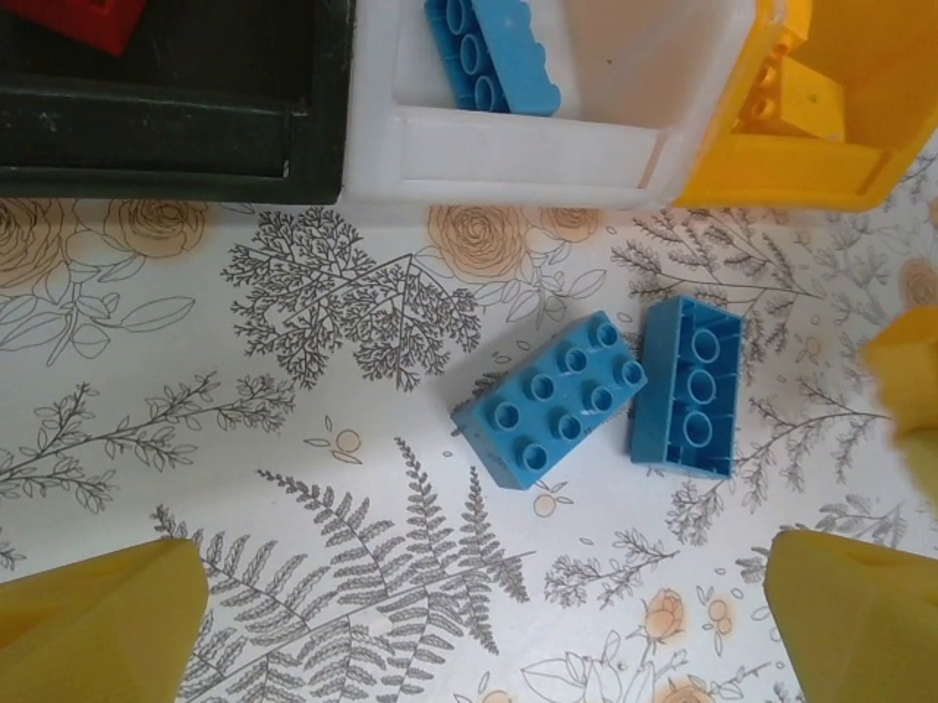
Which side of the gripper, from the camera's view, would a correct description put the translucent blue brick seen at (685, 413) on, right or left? right
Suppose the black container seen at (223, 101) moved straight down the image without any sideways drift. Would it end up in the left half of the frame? yes
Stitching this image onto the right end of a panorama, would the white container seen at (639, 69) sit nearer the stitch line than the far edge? no
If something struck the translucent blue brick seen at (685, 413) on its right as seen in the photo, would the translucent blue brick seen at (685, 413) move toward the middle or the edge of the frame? the middle
